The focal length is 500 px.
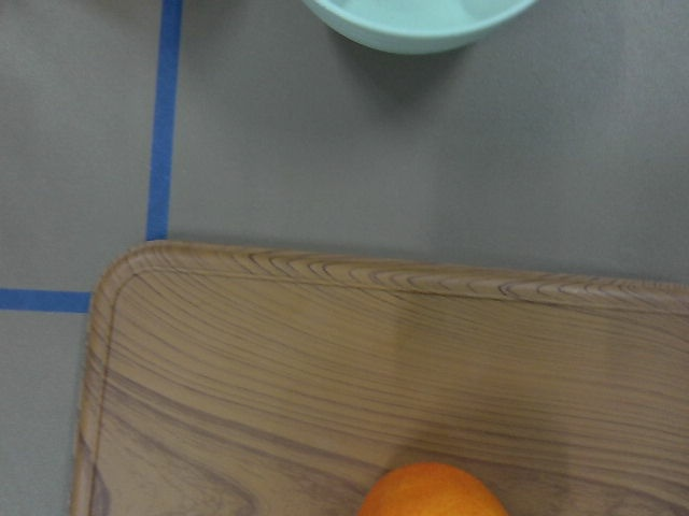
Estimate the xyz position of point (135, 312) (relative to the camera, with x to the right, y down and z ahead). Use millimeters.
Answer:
(-96, 23, 228)

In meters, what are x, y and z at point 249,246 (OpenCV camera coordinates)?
(-0.046, -0.007, 0.239)

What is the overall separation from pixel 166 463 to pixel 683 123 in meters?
0.29

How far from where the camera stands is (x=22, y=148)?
0.793 ft

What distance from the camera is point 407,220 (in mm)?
240

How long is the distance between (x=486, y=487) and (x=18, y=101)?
11.29 inches

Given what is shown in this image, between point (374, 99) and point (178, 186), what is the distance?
104 millimetres

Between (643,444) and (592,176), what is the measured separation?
0.13 meters

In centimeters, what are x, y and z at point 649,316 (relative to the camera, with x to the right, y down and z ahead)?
(14.0, 2.6, 22.9)

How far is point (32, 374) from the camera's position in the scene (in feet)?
0.77

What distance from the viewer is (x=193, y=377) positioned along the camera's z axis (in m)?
0.23

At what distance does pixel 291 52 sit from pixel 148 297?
0.447ft

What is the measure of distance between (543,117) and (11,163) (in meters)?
0.26

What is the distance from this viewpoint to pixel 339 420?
0.23 m

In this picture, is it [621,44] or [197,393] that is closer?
[197,393]

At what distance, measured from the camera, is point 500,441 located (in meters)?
0.23

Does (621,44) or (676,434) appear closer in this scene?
(676,434)

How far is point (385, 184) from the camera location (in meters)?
0.24

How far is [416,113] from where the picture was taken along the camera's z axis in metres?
0.24

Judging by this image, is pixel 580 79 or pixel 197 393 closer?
pixel 197 393

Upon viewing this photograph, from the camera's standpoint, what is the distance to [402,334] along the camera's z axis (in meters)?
0.23
